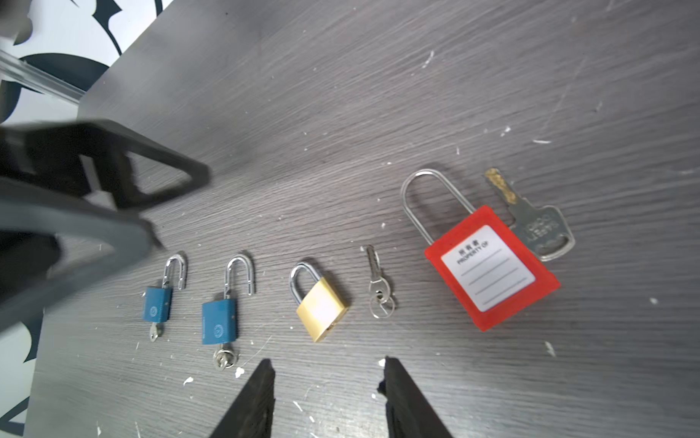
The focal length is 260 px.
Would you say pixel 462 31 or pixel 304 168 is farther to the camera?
pixel 304 168

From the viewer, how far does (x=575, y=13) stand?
0.153 m

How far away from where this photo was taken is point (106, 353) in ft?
1.061

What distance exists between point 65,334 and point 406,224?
0.610m

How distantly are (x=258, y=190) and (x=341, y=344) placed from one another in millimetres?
152

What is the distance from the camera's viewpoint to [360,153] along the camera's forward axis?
19.8 centimetres

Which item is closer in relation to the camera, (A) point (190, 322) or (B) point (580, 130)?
(B) point (580, 130)

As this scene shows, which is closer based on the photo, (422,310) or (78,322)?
(422,310)

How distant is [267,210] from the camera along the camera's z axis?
23.1 centimetres

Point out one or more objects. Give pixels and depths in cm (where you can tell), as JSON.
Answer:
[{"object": "red padlock", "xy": [491, 267], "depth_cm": 12.9}, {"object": "ring", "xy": [374, 306]}, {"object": "shut brass padlock", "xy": [323, 308], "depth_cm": 17.6}, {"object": "larger key", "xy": [535, 223], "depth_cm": 14.0}]

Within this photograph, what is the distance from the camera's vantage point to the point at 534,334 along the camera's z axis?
13.3cm

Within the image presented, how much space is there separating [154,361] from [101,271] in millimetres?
251

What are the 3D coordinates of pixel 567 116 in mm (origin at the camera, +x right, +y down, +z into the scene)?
(113, -50, 145)

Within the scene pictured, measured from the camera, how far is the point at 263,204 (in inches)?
9.26

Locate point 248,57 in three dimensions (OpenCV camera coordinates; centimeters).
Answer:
(-11.8, -17.3, 28.9)

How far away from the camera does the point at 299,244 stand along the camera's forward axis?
8.17 inches

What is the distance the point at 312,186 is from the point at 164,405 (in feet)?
0.876

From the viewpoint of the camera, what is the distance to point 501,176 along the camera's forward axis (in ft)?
0.498
